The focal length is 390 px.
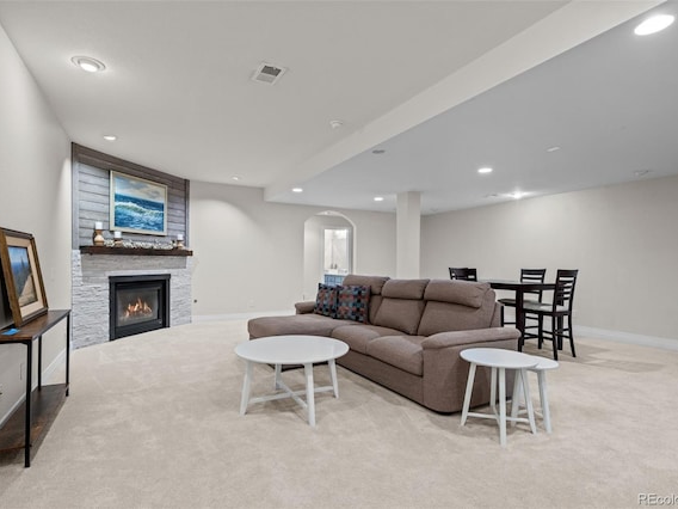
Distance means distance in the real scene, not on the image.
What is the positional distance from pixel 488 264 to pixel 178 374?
20.7 feet

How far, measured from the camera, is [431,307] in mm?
3761

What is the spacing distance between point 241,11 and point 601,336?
642cm

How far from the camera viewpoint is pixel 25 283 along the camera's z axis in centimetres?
262

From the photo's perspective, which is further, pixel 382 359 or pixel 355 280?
pixel 355 280

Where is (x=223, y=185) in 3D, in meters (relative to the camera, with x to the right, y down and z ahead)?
(-2.16, -1.28, 7.23)

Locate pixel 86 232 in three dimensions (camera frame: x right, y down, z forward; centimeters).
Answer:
(-334, -29, 507)

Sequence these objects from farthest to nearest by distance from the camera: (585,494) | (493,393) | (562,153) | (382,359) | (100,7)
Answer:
1. (562,153)
2. (382,359)
3. (493,393)
4. (100,7)
5. (585,494)

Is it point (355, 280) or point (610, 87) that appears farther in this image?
point (355, 280)

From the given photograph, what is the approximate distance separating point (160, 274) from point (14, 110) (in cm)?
379

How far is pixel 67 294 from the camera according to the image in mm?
4612

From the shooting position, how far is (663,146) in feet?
13.3

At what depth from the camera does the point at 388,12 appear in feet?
7.54

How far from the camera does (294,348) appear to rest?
2.95 metres

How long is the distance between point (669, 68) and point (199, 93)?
11.4 feet

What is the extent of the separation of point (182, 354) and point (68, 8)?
11.4ft

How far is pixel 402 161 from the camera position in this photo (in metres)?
4.60

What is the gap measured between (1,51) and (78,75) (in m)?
0.70

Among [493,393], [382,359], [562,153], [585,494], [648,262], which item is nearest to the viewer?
[585,494]

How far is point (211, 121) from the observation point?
408 centimetres

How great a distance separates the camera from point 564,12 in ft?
7.41

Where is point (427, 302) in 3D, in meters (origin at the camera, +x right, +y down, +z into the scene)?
(0.88, 0.48, 3.86)

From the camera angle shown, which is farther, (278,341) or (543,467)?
(278,341)
